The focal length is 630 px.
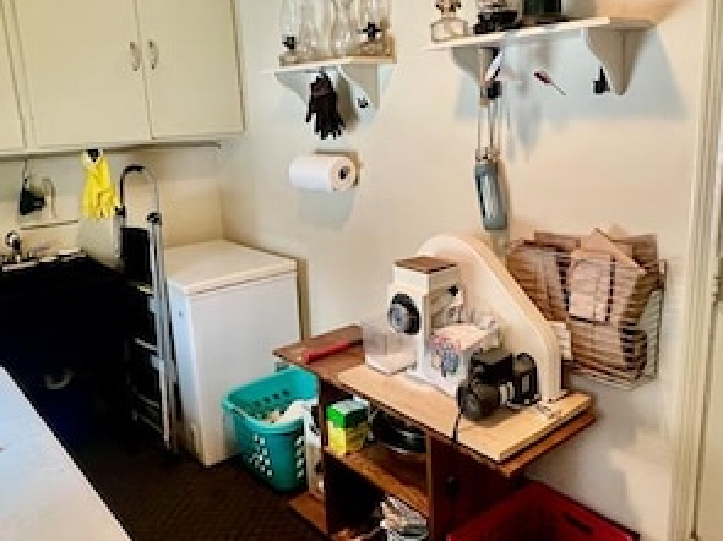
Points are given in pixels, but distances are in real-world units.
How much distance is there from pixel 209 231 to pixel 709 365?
2469mm

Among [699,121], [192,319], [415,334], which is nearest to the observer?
[699,121]

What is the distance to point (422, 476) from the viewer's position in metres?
1.91

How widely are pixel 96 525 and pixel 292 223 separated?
185 centimetres

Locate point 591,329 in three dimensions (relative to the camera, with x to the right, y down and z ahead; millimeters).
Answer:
(583, 146, 1569)

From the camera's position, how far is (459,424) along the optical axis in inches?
60.9

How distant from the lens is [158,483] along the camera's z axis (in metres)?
2.58

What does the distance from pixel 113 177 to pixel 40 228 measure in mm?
385

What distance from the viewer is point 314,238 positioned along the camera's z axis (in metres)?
2.71

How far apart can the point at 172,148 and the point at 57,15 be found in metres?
0.81

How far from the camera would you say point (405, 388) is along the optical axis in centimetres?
176

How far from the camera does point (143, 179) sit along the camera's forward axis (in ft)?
10.1

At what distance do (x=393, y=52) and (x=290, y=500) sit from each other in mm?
1656

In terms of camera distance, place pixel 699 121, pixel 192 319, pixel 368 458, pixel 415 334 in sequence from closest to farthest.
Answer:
pixel 699 121 → pixel 415 334 → pixel 368 458 → pixel 192 319

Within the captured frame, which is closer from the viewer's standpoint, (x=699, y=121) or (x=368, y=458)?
(x=699, y=121)

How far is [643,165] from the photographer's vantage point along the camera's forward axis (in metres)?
1.51

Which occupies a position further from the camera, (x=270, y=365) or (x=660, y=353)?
(x=270, y=365)

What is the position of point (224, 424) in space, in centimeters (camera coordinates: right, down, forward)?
(-56, 63, 267)

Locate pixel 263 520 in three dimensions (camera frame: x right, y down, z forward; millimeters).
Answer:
(-344, 895, 2319)

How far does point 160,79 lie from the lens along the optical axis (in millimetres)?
2707

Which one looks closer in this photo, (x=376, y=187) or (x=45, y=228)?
(x=376, y=187)

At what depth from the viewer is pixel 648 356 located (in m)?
1.58

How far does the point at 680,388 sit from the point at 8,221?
2.65m
